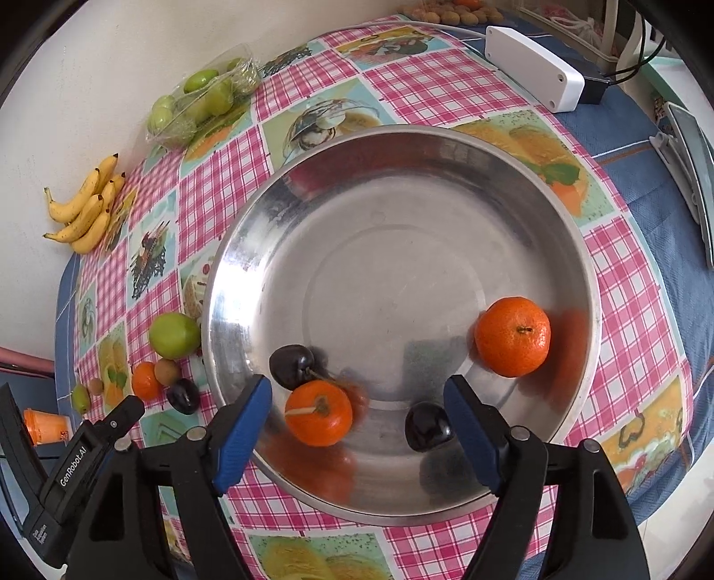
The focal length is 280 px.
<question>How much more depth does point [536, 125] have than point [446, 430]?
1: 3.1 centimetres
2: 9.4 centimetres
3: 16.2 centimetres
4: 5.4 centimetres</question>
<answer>1: 3.1 centimetres</answer>
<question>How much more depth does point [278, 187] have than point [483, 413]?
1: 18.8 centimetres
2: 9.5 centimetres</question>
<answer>2: 9.5 centimetres</answer>
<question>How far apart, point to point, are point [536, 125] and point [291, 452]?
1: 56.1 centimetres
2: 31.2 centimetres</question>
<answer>2: 31.2 centimetres</answer>
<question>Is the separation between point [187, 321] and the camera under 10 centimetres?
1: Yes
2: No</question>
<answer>2: No</answer>
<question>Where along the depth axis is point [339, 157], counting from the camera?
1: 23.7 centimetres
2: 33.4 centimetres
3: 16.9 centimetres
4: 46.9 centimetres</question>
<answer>3: 16.9 centimetres</answer>
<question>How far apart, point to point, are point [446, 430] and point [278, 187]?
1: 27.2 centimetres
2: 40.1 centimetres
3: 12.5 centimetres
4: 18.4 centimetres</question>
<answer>4: 18.4 centimetres</answer>
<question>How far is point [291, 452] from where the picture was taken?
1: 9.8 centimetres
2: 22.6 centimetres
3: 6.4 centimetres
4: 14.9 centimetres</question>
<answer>4: 14.9 centimetres</answer>
